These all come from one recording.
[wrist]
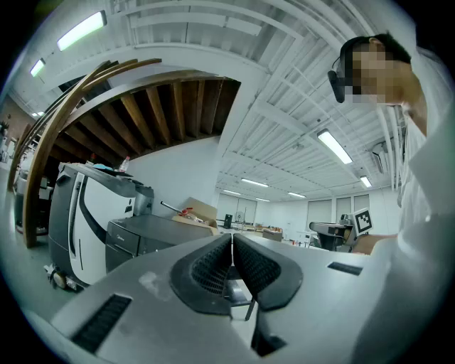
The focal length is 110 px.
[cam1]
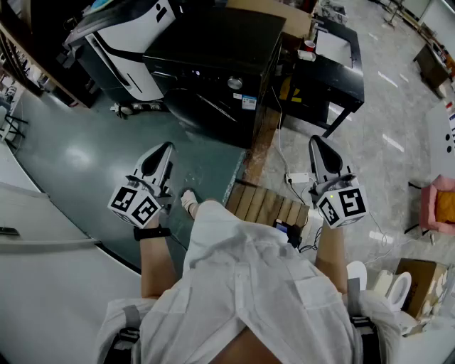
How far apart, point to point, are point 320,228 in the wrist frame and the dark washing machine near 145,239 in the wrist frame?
roughly 65.0 centimetres
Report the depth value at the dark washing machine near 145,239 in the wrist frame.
roughly 36.7 centimetres
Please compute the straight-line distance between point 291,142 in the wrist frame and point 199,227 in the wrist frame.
roughly 223.1 centimetres
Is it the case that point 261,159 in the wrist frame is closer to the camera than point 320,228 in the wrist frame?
no
